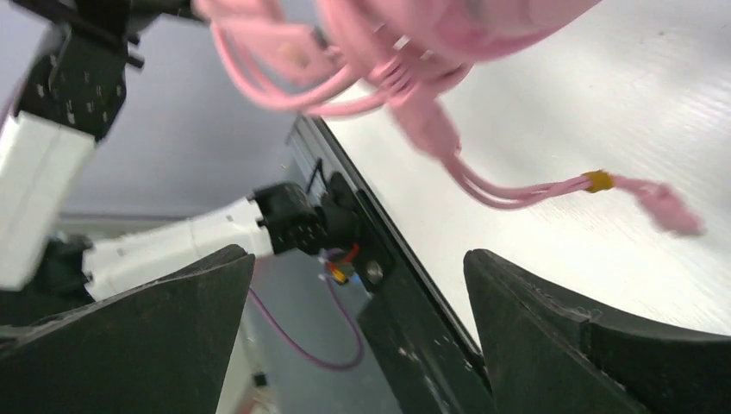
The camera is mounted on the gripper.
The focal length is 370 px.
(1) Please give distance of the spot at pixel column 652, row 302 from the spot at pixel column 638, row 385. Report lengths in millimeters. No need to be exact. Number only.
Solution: 266
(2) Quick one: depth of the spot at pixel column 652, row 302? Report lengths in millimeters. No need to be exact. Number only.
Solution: 262
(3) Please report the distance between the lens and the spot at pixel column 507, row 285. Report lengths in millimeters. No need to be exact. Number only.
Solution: 106
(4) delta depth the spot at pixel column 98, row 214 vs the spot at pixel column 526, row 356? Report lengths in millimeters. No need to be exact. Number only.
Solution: 577
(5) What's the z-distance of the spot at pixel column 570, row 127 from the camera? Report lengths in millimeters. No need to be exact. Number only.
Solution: 313
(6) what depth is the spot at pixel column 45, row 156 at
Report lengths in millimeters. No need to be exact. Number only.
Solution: 287
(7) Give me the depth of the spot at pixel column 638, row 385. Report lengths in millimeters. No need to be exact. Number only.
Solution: 57
